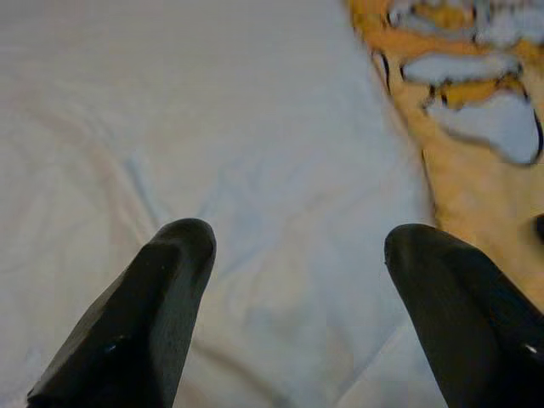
Prompt: What's the distance from my viewpoint to the spot at (x=325, y=286)? Tell me briefly.
Response: 259 mm from the camera.

Prompt: Which has the larger depth value, the spot at (x=76, y=334) or the spot at (x=447, y=30)? Answer in a sentence.
Response: The spot at (x=447, y=30) lies farther out.

Prompt: Depth estimate for the spot at (x=350, y=177), please. Tell me briefly.
Response: About 332 mm.

Prompt: The spot at (x=48, y=107) — depth? Tell me briefly.
Response: Close to 452 mm.

Prompt: What depth does the camera see the spot at (x=346, y=27) at? Tell me briefly.
Response: Looks like 578 mm.

Prompt: Determine the distance from the spot at (x=474, y=53) to the spot at (x=48, y=107). Tell me briefly.
Response: Looks like 574 mm.

